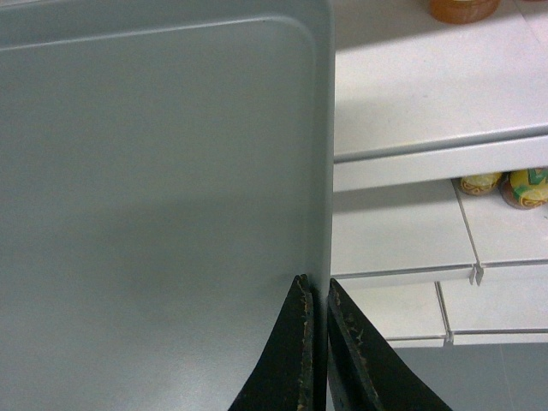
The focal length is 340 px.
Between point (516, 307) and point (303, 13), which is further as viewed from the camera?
point (516, 307)

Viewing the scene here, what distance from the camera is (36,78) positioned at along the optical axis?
165 millimetres

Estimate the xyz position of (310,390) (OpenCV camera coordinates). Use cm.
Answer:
(0.5, 3.3, 6.2)

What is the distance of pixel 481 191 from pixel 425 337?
32.4 cm

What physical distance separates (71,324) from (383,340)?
0.326ft

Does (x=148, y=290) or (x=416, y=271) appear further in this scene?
(x=416, y=271)

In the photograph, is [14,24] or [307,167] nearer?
[307,167]

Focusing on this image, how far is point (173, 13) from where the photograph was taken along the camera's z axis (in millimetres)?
160

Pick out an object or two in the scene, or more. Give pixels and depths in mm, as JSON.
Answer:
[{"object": "tray", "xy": [155, 171], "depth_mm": 132}]

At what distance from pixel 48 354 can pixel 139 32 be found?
0.14 meters

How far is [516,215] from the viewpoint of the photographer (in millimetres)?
541

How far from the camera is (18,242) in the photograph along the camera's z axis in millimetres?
127

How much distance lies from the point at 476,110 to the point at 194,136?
25.4cm

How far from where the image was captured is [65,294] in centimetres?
11.7

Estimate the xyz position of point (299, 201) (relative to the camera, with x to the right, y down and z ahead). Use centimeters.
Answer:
(0.6, -0.3, 11.7)

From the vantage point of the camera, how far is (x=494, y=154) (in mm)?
279

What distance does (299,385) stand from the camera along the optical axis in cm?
6.2

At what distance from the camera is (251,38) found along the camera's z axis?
0.502 ft
